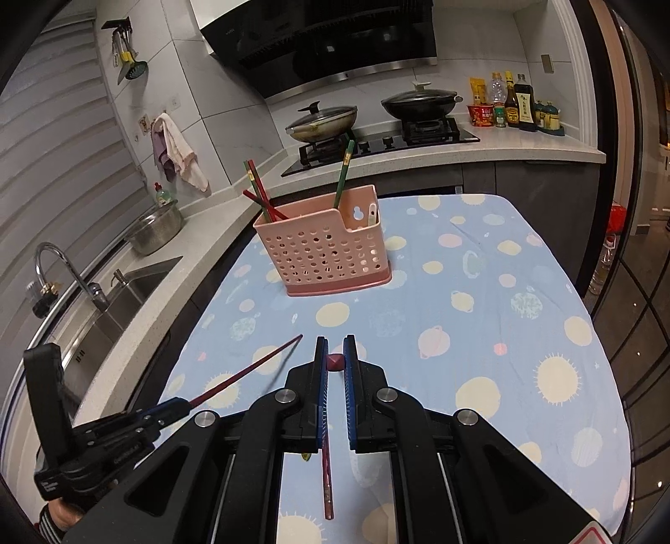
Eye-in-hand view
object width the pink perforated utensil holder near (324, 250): 7in
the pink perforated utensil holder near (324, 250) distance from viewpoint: 15in
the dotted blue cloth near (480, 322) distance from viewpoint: 12in
